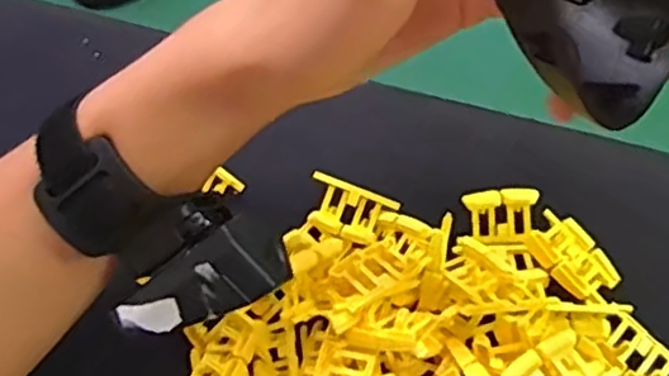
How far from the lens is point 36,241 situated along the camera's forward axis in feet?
0.877

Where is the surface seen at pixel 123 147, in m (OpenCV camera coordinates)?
(-0.071, -0.014, 0.247)

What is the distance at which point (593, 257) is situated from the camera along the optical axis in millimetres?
369

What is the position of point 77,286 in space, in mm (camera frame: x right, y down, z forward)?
(-99, 37, 290)

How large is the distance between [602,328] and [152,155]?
22.7cm

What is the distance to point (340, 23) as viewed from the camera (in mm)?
194

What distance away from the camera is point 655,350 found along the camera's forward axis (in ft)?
1.181

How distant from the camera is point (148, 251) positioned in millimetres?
281

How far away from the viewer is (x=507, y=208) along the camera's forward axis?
37.2cm

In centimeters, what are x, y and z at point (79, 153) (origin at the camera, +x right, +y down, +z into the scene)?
(-8.7, -1.2, 24.9)

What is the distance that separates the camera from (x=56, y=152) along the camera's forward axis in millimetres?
254

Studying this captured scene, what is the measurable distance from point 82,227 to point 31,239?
0.024 meters

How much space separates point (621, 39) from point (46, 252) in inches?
8.20

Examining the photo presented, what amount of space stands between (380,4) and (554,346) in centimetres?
19.0

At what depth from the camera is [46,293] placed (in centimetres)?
28.4

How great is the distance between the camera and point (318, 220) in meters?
0.376
